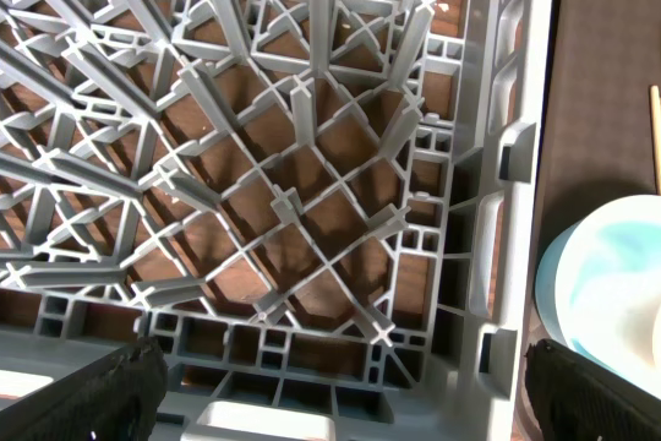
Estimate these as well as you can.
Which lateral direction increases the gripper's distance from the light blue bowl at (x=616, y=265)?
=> left
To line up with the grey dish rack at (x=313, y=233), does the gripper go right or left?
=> left
